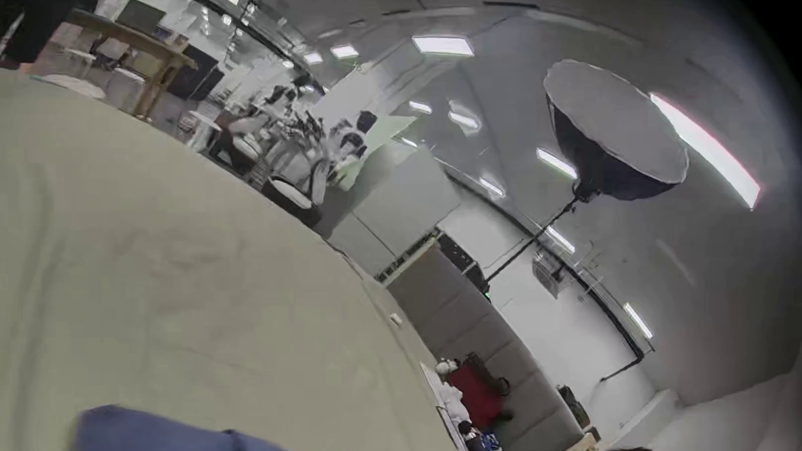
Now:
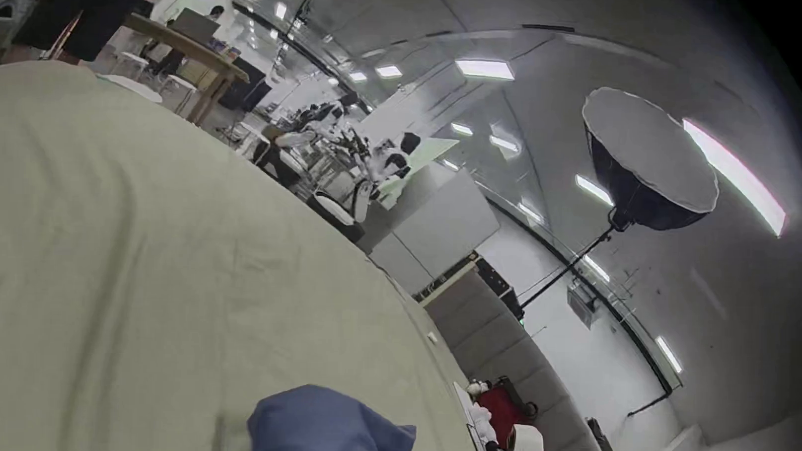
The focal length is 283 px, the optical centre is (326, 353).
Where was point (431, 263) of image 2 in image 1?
[393, 241]
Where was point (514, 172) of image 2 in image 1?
[474, 147]
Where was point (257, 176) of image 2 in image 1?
[200, 167]
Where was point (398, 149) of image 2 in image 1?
[354, 128]
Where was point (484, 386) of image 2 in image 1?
[453, 365]
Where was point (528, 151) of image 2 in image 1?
[488, 126]
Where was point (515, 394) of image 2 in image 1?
[485, 371]
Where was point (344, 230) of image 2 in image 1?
[300, 214]
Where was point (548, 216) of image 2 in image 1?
[510, 190]
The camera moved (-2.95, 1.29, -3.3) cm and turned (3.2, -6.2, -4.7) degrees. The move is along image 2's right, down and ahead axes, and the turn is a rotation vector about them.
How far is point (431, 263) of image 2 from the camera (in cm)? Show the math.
In image 1: (393, 241)
Lens distortion: too large to triangulate
Estimated depth: about 339.3 cm
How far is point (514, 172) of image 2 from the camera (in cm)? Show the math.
In image 1: (474, 147)
Lens distortion: too large to triangulate
Estimated depth: about 566.2 cm
